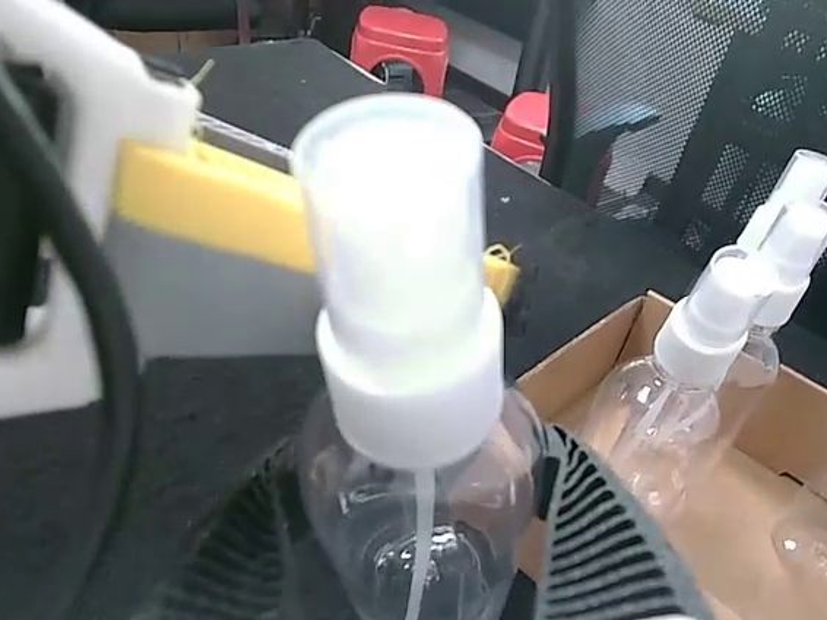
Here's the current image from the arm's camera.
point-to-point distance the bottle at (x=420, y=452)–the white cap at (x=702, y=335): 0.125 m
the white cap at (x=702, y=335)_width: 0.022 m
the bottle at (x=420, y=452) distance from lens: 0.105 m
